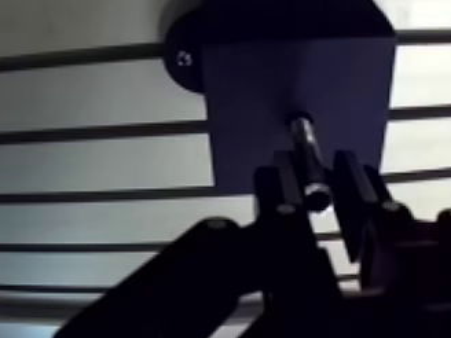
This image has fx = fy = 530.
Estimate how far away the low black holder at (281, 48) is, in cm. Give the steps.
True span ≈ 7.7 cm
Edges: (198, 93), (394, 51)
Span in the image = √((394 − 198)² + (93 − 51)²) = 200 px
Depth = focal length × true span / span in the image = 530 × 7.7 / 200 = 20.4 cm
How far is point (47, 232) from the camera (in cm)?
34.9
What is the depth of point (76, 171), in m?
0.32
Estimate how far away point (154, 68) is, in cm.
27.6
